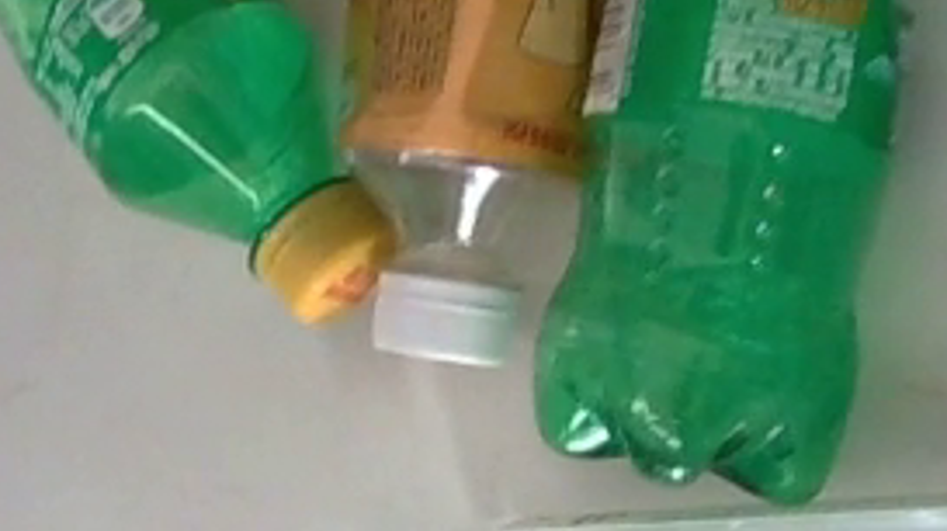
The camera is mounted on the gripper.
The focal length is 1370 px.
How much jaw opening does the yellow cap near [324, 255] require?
28mm
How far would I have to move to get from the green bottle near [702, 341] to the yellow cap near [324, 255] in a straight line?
88mm
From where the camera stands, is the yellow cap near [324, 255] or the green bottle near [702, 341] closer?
the green bottle
